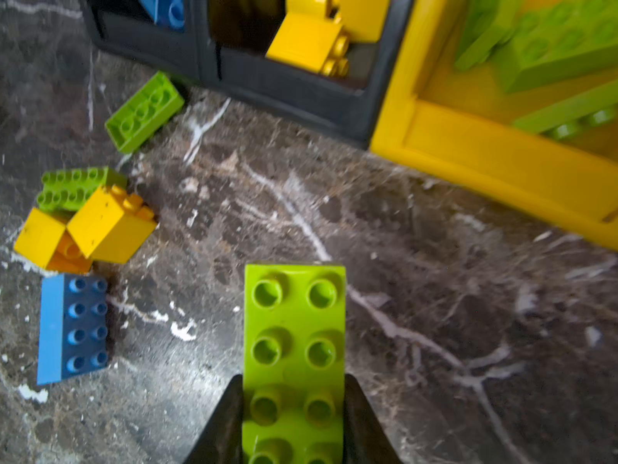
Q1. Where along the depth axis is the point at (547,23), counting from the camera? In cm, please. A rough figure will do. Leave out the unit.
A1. 15

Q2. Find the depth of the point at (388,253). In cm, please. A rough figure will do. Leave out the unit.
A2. 16

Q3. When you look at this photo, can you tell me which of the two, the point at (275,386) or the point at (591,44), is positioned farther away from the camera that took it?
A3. point at (591,44)

